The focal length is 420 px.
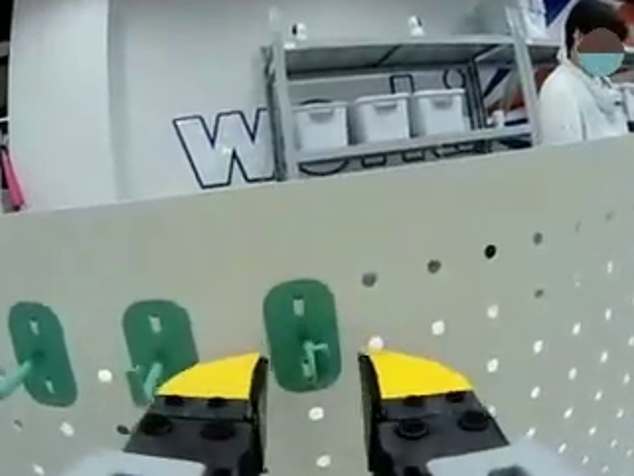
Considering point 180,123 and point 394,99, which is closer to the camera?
point 394,99

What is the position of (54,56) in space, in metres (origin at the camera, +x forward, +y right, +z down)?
(1.960, -1.585, -1.014)

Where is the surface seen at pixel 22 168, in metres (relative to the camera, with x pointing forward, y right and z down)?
(2.001, -1.737, -0.327)

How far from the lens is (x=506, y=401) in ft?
0.56

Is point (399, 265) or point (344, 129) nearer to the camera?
point (399, 265)

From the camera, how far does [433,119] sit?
2.09 metres

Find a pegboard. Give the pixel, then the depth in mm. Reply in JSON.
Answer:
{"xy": [552, 269], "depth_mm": 167}

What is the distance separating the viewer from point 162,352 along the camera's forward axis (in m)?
0.14

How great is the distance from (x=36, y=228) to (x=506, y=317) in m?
0.19

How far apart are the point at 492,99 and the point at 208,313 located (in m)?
3.10

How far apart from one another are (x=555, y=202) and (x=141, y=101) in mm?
2633

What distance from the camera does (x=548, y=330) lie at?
0.17m

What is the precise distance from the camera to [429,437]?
0.245 feet

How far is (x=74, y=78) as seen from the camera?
78.95 inches

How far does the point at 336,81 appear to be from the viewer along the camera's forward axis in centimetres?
256.4

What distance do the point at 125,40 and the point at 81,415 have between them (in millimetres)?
2769

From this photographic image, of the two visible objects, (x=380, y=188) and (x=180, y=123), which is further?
(x=180, y=123)

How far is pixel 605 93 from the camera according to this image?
3.820ft
